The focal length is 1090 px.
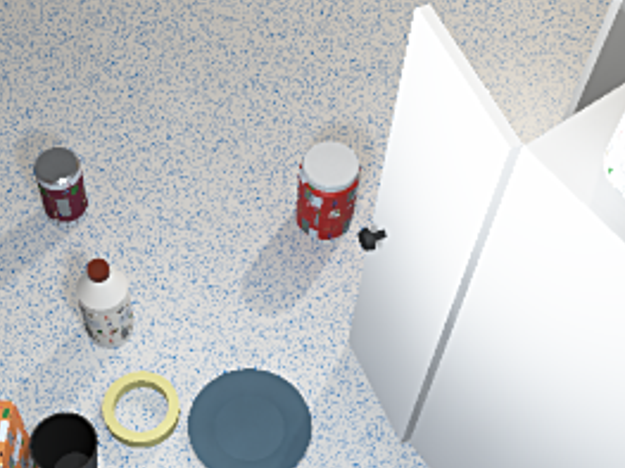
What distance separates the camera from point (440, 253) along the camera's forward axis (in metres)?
1.121

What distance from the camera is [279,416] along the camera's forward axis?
4.836ft

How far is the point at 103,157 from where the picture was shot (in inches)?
66.67

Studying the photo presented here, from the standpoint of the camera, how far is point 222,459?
4.687 feet

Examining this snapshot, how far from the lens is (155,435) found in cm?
142.6

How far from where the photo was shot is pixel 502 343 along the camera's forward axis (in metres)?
1.114

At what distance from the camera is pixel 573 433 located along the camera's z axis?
3.564 ft

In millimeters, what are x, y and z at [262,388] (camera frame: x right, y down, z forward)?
(-68, 213, 1489)

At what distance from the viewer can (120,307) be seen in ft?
4.713

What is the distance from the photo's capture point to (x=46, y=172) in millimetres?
1525
